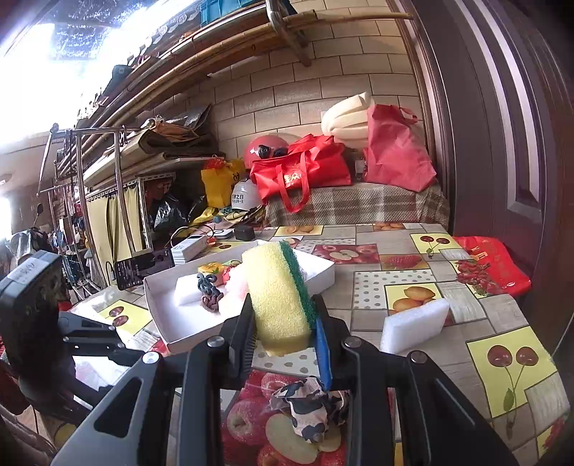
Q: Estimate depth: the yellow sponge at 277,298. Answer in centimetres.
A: It's roughly 10cm from the lens.
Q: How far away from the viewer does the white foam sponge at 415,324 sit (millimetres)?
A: Approximately 198mm.
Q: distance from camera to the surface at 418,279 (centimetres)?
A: 35cm, roughly.
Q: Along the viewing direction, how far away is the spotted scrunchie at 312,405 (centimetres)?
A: 14cm.
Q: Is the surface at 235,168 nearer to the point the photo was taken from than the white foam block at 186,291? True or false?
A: false
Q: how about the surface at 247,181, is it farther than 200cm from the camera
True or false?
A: false
